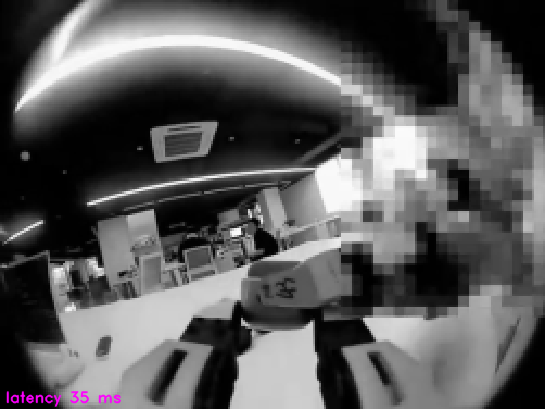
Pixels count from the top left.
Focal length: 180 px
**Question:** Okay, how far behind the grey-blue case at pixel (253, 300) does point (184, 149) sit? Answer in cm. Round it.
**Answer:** Just about 225 cm.

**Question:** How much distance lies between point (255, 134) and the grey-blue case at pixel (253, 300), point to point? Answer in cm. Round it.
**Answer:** Looks like 324 cm.

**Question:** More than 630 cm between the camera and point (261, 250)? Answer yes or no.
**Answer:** No

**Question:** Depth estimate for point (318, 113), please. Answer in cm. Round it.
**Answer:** Around 281 cm.

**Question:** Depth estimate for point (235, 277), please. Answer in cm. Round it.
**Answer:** It's about 83 cm away.

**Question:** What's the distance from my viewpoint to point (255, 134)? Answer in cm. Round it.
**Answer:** The depth is 294 cm.

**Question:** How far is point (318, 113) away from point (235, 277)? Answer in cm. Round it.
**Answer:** approx 309 cm

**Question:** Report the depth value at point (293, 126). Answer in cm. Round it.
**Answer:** 305 cm, roughly.

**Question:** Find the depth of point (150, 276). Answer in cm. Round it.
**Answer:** Somewhere near 123 cm.

